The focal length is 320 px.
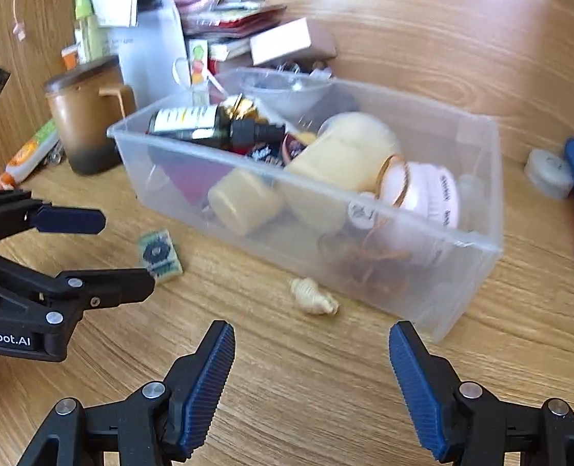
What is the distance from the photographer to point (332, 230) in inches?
5.81

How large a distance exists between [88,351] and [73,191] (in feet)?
0.65

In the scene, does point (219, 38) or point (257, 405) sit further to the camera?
point (219, 38)

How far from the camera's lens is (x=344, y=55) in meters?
0.33

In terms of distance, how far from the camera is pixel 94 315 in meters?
0.17

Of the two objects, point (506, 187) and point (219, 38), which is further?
point (219, 38)

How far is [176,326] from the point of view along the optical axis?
169 mm

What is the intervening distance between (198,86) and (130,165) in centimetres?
10.2

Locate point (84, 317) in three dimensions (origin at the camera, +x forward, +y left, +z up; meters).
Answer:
(0.172, 0.133, -0.052)

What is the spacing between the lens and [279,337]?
6.44 inches

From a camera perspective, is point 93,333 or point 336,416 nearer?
point 336,416

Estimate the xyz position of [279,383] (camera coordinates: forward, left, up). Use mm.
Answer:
(144, 5, -74)

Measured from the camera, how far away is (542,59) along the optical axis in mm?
217

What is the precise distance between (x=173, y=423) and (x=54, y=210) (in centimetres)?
17.5

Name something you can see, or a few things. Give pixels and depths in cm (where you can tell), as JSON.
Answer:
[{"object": "clear plastic box", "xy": [469, 238]}, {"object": "little pale seashell", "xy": [314, 297], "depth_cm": 16.6}]

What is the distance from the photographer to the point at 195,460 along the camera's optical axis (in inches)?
4.51

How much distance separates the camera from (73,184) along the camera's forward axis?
0.29 m

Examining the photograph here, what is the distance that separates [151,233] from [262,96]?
182mm
